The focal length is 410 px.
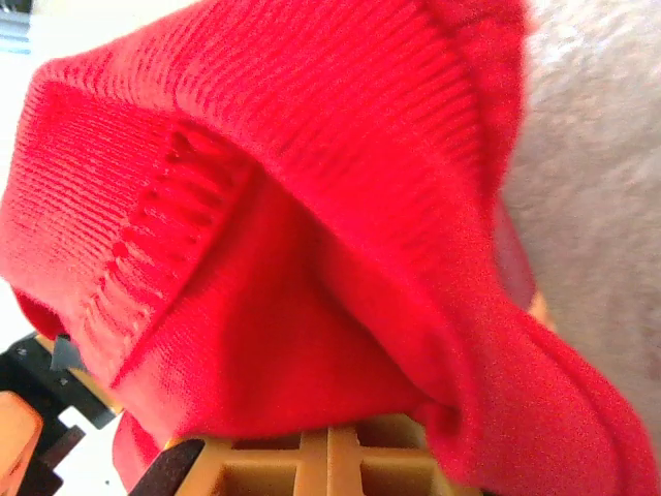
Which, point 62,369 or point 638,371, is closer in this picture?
point 638,371

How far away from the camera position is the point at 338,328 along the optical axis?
7.0 centimetres

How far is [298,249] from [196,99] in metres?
0.028

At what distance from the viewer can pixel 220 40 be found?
0.060 meters

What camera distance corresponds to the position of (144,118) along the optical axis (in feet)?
0.225

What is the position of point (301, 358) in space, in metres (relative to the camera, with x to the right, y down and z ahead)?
(-0.005, 0.019, 0.070)

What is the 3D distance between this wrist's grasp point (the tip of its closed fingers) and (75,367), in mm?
172

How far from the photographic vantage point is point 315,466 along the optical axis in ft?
0.191

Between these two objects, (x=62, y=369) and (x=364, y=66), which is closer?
(x=364, y=66)

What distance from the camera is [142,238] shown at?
68mm

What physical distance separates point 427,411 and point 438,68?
5.6 cm

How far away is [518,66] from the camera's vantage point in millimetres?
66

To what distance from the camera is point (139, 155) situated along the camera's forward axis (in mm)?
69

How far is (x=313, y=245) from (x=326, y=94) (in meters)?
0.024

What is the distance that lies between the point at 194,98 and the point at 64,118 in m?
0.029

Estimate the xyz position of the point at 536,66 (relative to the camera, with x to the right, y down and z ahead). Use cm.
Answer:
(3.3, -2.9, 6.5)

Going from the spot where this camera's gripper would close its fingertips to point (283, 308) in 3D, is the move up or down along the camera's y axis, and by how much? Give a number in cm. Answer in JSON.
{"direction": "up", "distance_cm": 2.3}

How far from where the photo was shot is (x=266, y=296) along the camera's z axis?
0.225 feet

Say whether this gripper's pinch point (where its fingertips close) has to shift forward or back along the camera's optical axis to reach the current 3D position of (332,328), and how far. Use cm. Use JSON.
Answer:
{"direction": "back", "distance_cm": 2.4}

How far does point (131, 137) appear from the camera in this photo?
0.227 ft

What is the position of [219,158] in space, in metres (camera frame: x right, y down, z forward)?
(-0.018, -0.014, 0.066)

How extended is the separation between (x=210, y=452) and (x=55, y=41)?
481 mm

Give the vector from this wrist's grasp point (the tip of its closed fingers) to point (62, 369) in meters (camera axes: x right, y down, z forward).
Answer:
(-0.136, 0.029, 0.112)

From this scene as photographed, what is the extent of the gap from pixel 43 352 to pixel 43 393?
0.076 ft

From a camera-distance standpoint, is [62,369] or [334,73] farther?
[62,369]
